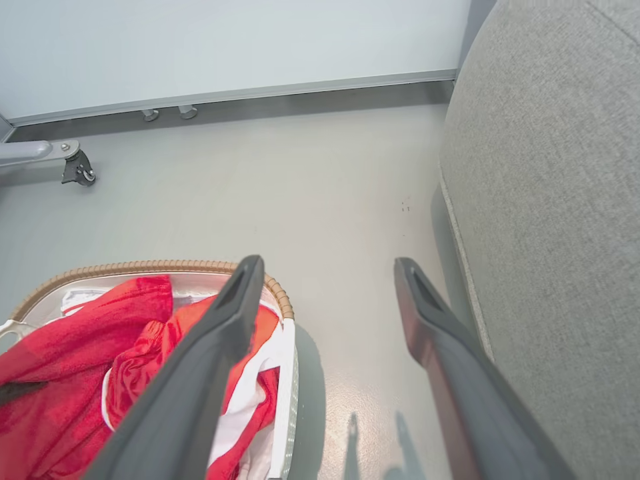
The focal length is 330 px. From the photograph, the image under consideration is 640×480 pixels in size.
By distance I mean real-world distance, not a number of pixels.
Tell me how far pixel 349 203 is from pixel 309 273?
140 millimetres

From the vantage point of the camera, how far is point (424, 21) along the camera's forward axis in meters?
0.514

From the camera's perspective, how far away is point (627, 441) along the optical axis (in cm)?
14.0

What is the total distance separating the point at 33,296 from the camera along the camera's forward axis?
1.060 ft

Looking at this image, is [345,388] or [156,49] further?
[156,49]

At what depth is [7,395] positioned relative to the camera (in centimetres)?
23.8

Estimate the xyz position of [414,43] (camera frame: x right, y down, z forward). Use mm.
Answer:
(158, -329, 541)

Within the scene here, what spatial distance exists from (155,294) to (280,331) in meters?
0.130

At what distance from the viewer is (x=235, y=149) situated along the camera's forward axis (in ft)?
2.103

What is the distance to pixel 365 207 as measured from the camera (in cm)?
52.6

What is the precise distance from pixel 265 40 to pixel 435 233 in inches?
16.56

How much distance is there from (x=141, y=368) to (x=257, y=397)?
0.110m

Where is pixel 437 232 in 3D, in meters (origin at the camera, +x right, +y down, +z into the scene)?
(0.175, -0.011, 0.486)

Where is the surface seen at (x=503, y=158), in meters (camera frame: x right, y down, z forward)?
(0.135, -0.060, 0.241)

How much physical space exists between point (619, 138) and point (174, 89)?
66.3cm

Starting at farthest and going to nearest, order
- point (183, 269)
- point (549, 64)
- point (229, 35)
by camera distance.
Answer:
point (229, 35) > point (183, 269) > point (549, 64)

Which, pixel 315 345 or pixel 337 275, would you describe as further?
pixel 337 275

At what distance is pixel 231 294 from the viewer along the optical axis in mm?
92

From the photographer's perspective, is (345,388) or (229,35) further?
(229,35)

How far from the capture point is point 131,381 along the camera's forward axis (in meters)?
0.283

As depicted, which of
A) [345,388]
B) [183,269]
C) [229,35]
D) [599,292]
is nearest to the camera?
[599,292]

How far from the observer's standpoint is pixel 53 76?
583 millimetres

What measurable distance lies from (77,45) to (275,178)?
1.342 feet
